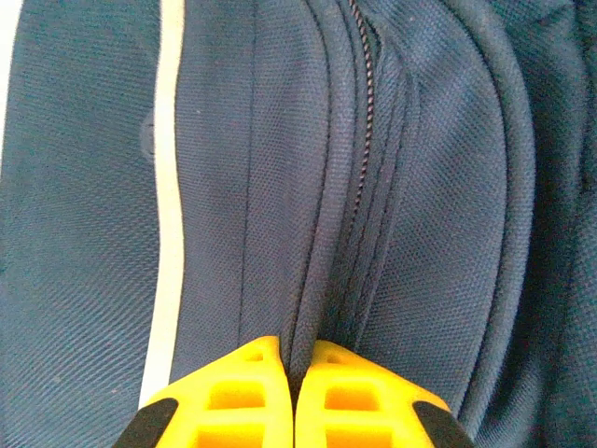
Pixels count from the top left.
is the surface at (451,377) further away than 4.8 centimetres from cam
Options: No | Yes
Yes
What's the z-distance of the surface at (399,327) from the camera?
Options: 14.4 centimetres | 9.6 centimetres | 6.4 centimetres
9.6 centimetres
Figure out whether the surface at (169,226) or the surface at (480,275) is nearer the camera.
Options: the surface at (480,275) | the surface at (169,226)
the surface at (480,275)
